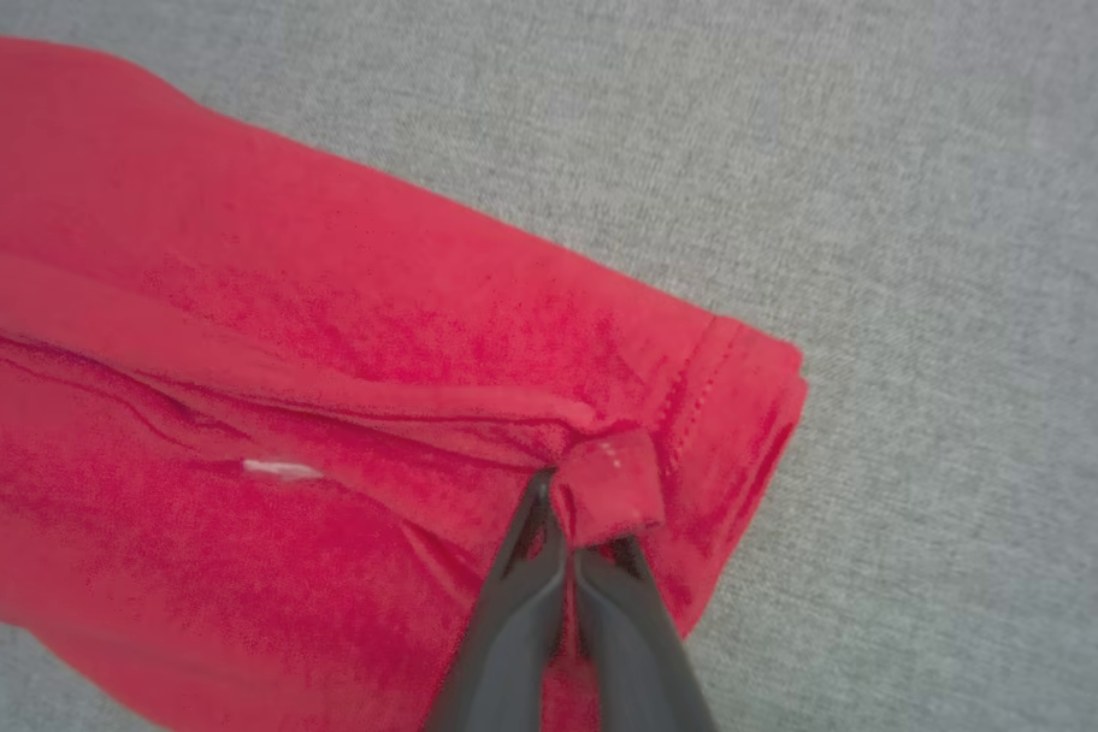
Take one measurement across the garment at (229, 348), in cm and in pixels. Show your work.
Actual span ≈ 12.7 cm
Edges: (90, 676), (314, 150)
Span in the image = √((314 − 90)² + (676 − 150)²) = 572 px
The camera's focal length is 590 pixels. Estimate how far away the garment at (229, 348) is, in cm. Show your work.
Distance = focal length × actual span ÷ span in the image = 590 × 12.7 ÷ 572 = 13.1 cm
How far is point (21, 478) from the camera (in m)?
0.129
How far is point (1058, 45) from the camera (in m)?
0.132
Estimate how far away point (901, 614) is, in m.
0.114
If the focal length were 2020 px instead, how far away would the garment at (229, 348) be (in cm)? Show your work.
Distance = focal length × actual span ÷ span in the image = 2020 × 12.7 ÷ 572 = 44.8 cm
